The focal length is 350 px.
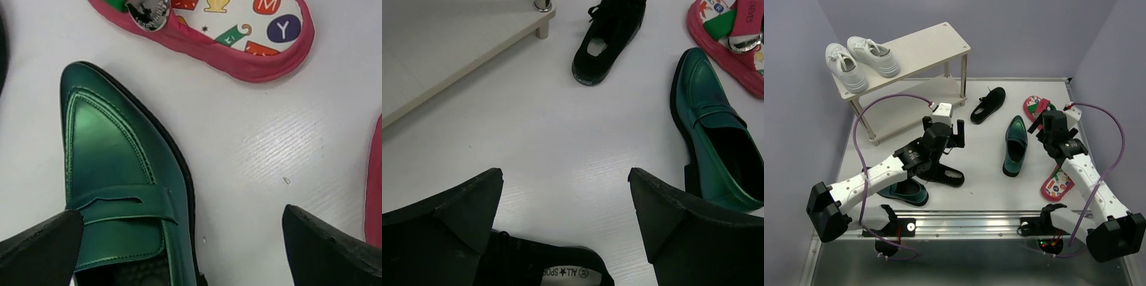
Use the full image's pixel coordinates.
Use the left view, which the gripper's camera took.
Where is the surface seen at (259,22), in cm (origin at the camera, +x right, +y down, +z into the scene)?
(5.7, -10.0, 29.7)

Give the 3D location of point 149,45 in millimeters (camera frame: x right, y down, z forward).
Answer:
(-41, -97, 357)

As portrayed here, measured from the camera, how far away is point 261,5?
29.9 centimetres

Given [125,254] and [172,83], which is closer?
[125,254]

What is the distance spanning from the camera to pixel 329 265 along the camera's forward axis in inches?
3.78

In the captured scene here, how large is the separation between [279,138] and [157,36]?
14.6 centimetres

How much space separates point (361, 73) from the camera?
0.308m

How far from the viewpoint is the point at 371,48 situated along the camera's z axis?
1.016ft

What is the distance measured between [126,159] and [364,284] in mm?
231

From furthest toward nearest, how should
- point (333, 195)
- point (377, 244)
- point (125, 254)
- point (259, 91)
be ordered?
point (259, 91)
point (333, 195)
point (377, 244)
point (125, 254)

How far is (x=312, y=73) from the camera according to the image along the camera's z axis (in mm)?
317

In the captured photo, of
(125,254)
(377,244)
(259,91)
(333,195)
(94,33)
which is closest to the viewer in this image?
(125,254)

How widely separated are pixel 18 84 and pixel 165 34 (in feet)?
0.597

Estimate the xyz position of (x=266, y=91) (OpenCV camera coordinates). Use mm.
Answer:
(69, -47, 324)

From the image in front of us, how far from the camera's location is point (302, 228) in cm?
12.0

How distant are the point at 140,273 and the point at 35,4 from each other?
0.313 meters

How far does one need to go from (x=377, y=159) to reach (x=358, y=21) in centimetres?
12.6

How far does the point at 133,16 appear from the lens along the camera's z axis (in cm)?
31.0

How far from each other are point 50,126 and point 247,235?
0.231 meters

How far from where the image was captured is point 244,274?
0.302 meters

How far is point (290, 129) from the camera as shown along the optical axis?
1.029 ft

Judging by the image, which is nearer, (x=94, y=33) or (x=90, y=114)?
(x=90, y=114)

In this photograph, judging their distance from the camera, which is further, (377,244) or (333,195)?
(333,195)
